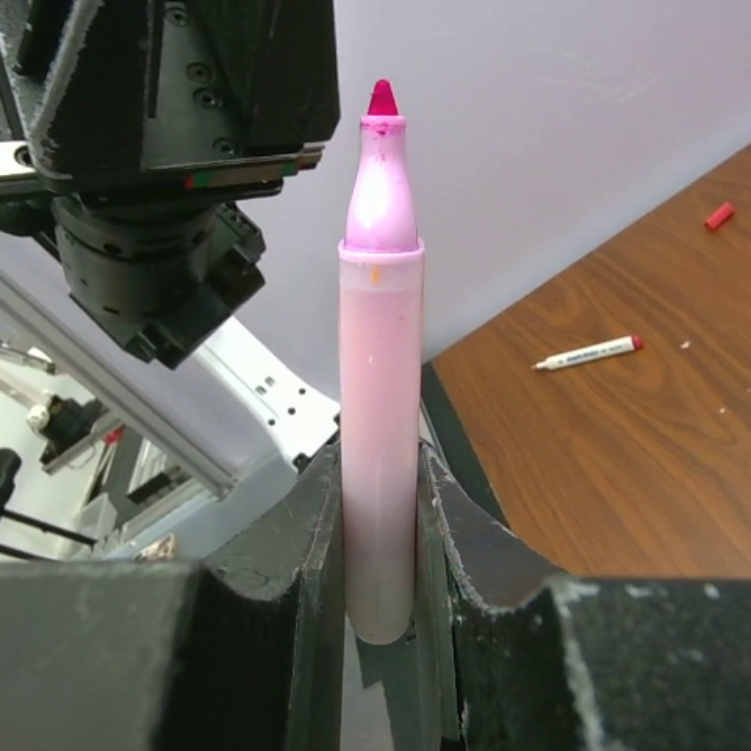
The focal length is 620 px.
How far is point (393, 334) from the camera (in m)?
0.103
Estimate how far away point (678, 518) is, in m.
0.444
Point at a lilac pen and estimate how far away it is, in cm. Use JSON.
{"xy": [382, 246], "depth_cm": 9.7}
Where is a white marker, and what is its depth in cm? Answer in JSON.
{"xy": [621, 344], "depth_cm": 58.6}
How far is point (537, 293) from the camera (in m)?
0.742
